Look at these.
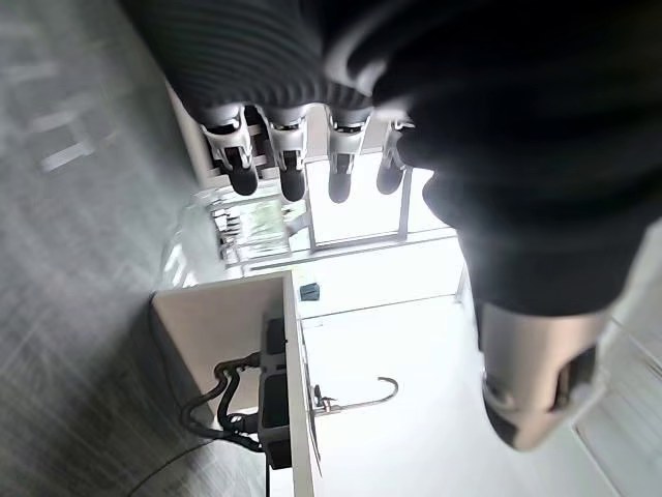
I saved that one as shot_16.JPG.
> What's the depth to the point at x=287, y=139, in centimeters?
Roughly 14.2 cm.
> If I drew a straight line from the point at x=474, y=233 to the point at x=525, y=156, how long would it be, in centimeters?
Roughly 1.6 cm.
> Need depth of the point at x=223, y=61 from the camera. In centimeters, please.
Roughly 6.1 cm.
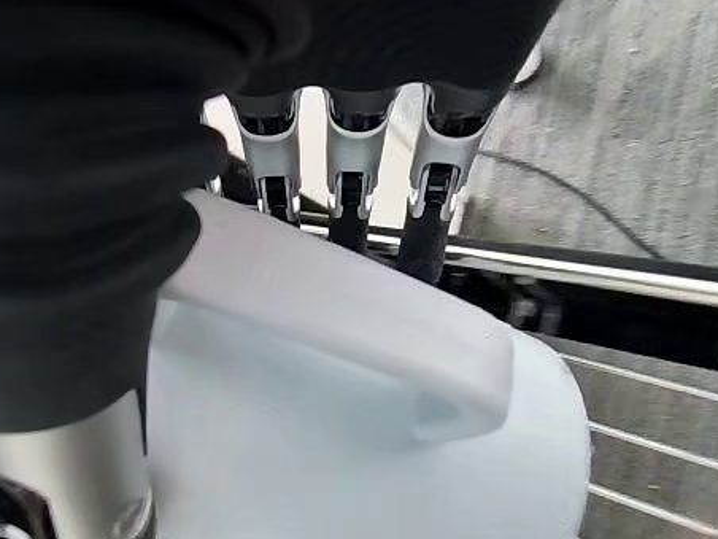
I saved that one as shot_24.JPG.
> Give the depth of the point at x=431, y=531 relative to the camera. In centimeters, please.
Roughly 11.2 cm.
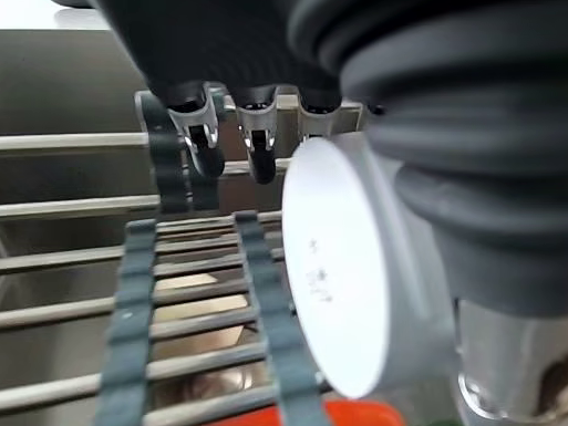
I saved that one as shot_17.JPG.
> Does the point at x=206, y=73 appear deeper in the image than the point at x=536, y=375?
Yes.
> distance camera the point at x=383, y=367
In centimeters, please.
Roughly 7.9 cm.
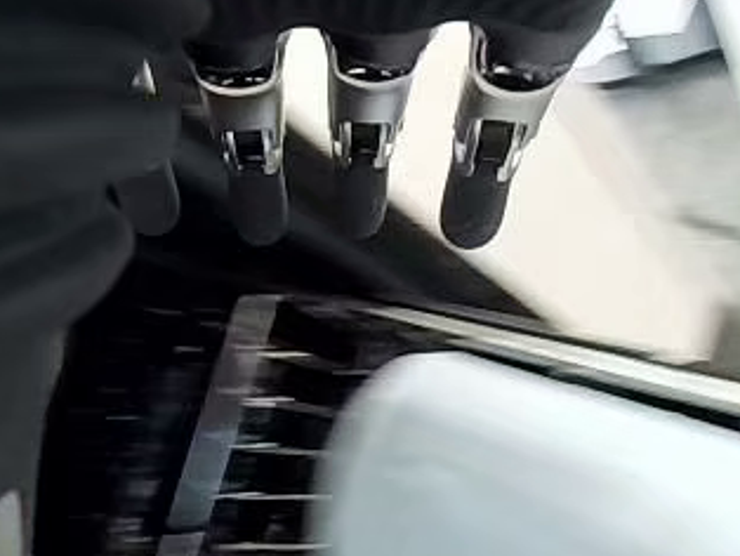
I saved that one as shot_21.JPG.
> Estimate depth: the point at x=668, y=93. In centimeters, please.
Roughly 68.6 cm.
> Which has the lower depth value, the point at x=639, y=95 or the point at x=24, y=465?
The point at x=24, y=465.
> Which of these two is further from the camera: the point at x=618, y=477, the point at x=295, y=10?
The point at x=618, y=477.
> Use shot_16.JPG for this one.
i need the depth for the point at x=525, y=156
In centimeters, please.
Roughly 4.8 cm.
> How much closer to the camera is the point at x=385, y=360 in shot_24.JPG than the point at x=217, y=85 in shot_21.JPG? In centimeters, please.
4.1 cm.
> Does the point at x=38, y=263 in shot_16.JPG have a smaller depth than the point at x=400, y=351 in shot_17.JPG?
No.
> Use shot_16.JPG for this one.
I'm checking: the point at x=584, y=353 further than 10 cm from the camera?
No.
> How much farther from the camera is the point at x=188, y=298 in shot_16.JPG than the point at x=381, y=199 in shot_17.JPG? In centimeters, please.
143.6 cm.
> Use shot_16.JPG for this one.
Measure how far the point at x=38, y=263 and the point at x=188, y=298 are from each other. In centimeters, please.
Roughly 65.5 cm.
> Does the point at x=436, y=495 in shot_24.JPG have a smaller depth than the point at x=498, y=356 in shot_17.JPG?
No.
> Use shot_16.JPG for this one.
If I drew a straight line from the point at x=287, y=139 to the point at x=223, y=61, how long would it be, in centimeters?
Roughly 8.3 cm.
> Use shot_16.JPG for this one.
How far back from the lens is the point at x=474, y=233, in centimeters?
Roughly 6.0 cm.
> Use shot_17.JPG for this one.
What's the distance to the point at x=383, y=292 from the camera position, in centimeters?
Roughly 6.6 cm.
